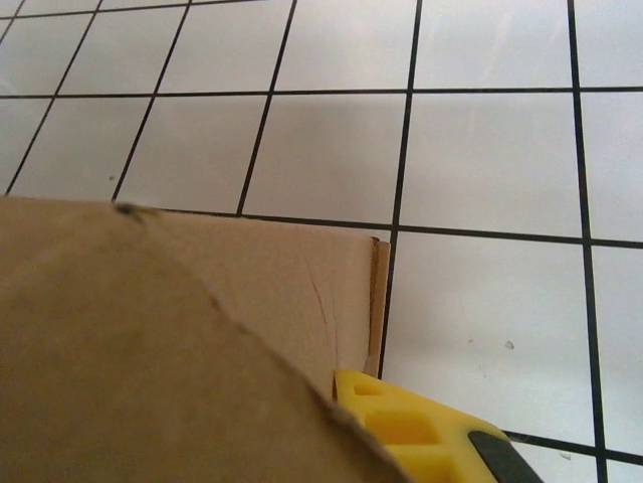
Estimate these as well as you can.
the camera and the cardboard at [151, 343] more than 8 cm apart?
No.
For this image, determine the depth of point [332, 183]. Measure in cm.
25.1 cm.
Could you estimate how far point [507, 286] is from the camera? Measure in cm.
20.6 cm.
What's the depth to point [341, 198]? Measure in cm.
24.5 cm.
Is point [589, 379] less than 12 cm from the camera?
No.
